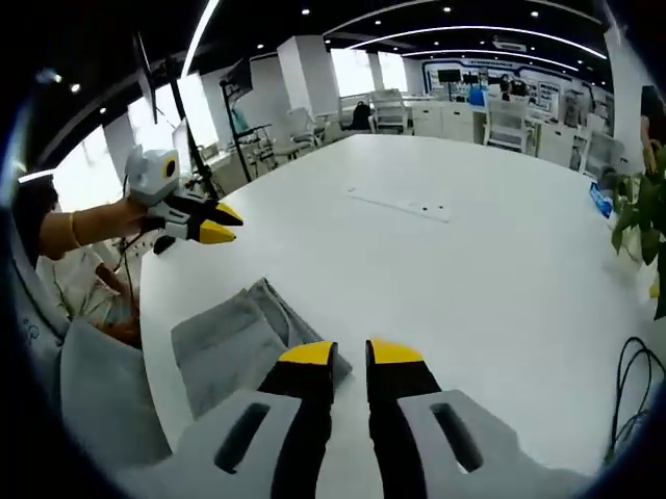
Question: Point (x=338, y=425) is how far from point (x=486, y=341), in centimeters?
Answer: 18.3 cm.

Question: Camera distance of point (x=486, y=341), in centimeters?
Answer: 19.2 cm.

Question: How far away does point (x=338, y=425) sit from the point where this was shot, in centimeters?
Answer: 16.0 cm.

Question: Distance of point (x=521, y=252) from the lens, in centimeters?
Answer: 27.3 cm.

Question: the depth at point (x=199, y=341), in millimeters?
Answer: 224 mm.

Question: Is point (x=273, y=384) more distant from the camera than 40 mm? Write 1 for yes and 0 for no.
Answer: 1

